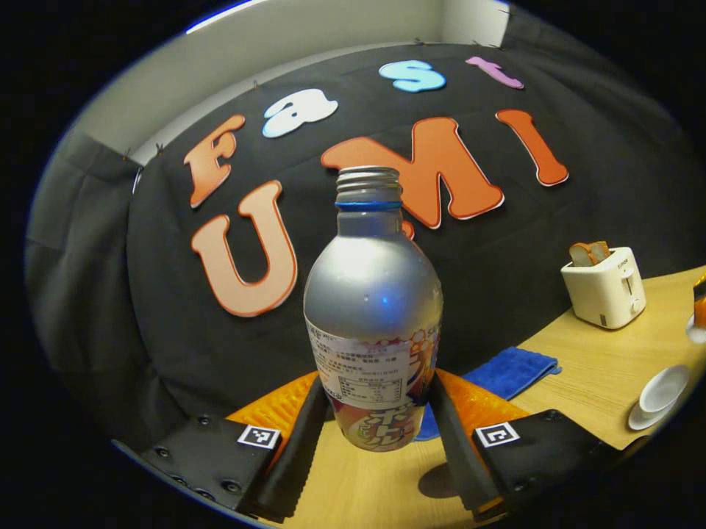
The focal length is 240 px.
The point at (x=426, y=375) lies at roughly 9.7 centimeters from the camera.
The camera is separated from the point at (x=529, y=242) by 42.1 centimeters.
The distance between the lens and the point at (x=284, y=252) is 46.9 centimeters.
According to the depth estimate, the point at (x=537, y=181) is 39.9 centimeters from the camera.
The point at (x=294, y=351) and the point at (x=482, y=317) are 41.3 centimeters apart.
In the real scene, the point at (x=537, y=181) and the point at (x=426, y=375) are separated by 58.0 centimeters, point to point.
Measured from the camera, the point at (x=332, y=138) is 48.2 centimeters away.
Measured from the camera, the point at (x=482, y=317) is 44.3 centimeters away.
